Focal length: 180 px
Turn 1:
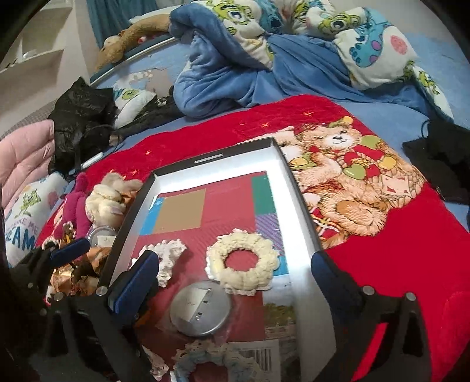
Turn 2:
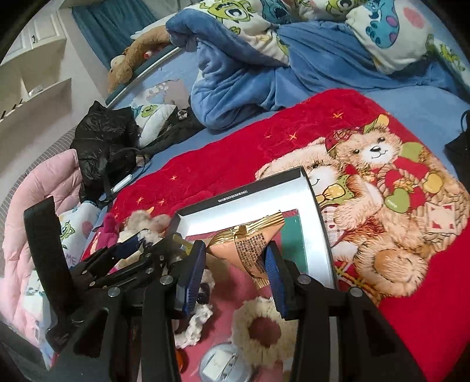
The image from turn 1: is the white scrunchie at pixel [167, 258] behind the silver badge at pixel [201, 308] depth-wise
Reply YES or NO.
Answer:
YES.
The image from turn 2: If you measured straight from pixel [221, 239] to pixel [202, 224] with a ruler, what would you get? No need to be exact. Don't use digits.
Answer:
Six inches.
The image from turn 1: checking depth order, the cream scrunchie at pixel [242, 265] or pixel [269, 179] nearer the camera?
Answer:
The cream scrunchie at pixel [242, 265].
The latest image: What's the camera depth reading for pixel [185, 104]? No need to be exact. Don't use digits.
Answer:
Forty inches.
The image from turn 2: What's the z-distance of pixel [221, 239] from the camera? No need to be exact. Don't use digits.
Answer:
Five inches.
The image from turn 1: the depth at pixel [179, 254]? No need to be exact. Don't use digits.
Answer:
Seven inches.
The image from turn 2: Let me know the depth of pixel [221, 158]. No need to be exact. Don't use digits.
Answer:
Seventeen inches.
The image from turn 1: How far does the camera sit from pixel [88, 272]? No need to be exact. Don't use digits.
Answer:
Six inches.
